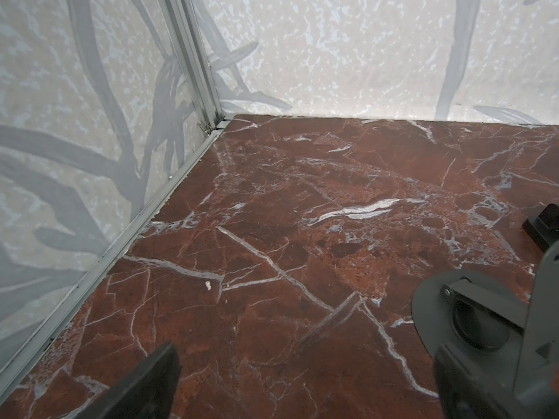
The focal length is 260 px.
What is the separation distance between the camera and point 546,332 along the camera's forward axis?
4.21 inches

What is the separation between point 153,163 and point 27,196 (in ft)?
0.503

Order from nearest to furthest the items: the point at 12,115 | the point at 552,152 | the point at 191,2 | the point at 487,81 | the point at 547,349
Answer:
1. the point at 547,349
2. the point at 12,115
3. the point at 552,152
4. the point at 487,81
5. the point at 191,2

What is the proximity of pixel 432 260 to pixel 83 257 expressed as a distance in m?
0.367

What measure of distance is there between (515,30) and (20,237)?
0.585 meters

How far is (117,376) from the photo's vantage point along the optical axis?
18.9cm

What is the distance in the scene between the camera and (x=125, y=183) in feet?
1.186

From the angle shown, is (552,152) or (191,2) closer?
(552,152)

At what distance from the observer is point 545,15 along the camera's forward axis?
0.279 metres

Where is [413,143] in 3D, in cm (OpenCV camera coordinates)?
(17.7, -8.2, 32.4)

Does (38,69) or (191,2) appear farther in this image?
(191,2)

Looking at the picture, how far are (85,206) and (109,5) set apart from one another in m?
0.215

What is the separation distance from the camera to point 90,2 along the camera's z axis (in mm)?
301

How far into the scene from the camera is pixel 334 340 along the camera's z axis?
7.03 inches

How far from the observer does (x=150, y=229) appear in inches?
11.20

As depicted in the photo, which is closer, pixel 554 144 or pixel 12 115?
pixel 12 115

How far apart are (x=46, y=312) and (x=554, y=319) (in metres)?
0.406

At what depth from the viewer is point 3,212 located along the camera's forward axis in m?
0.253

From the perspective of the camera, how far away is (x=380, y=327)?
7.03 inches

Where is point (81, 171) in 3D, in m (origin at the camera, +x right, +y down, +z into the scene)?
(-0.214, -0.039, 0.310)

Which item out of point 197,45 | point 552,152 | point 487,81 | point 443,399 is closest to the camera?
point 443,399

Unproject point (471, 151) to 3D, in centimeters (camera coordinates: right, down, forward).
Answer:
(23.7, -6.6, 29.5)
